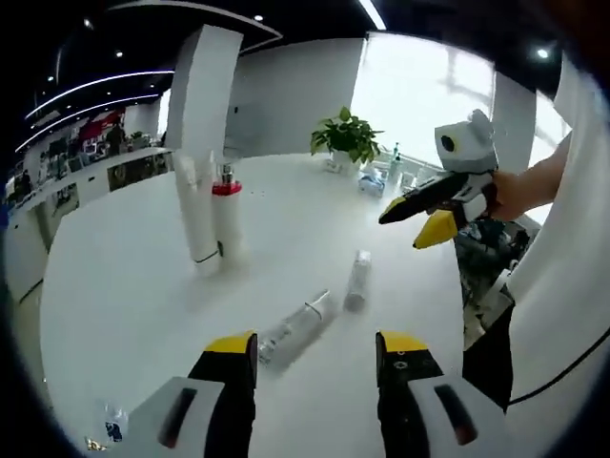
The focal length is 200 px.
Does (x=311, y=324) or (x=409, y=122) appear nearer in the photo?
(x=311, y=324)

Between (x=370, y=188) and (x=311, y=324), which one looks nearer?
(x=311, y=324)

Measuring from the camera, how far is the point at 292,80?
2.216 meters

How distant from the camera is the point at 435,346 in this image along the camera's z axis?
21.2 centimetres

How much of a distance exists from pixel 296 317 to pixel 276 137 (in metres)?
3.015

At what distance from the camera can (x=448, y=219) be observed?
15.4 cm

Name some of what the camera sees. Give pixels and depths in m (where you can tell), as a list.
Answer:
- red collar (226, 189): 0.247 m
- white table (114, 286)
- tall white tube (194, 221): 0.235 m
- potted plant (345, 138): 0.931 m

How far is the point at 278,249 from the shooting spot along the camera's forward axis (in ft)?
1.185

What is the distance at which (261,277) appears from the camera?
0.292 metres

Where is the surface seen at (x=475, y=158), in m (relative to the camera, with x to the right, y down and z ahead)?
(0.182, -0.093, 0.158)

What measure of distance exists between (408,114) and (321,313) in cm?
245.8

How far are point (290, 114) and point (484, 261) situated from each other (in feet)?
9.552

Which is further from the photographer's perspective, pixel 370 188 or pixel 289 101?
pixel 289 101

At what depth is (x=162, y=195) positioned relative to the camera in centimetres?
51.0

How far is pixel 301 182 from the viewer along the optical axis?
2.520 feet

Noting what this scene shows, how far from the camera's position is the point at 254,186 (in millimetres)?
652

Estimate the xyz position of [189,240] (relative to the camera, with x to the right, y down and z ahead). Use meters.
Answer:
(-0.176, 0.000, 0.245)

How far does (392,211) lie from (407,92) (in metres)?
2.438
